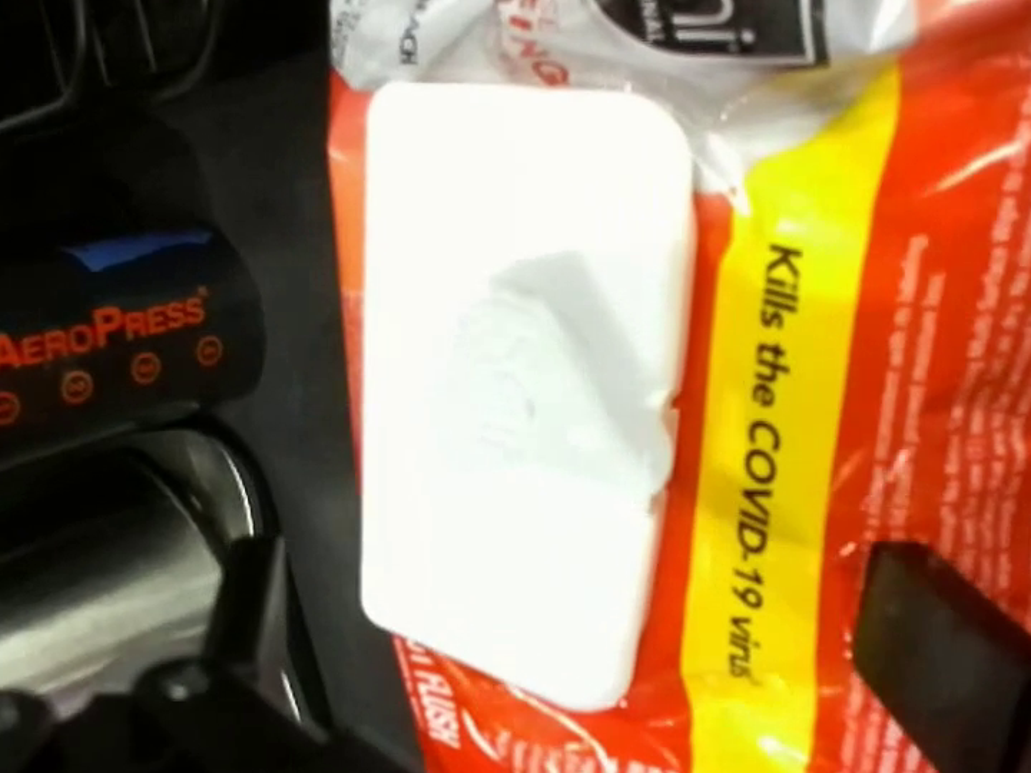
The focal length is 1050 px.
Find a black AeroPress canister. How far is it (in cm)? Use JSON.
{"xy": [78, 332], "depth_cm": 30.8}
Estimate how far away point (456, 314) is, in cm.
18.5
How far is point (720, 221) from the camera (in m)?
0.151
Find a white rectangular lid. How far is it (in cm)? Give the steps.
Position in the image: (521, 361)
Edge pixels: (515, 687), (533, 87)
Span in the image = sqrt((533 - 515)^2 + (687 - 87)^2) = 600 px
Physical span ≈ 11.0 cm
Distance from the camera = focal length * physical span / span in the image = 1050 * 11.0 / 600 = 19.2 cm
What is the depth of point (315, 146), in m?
0.304
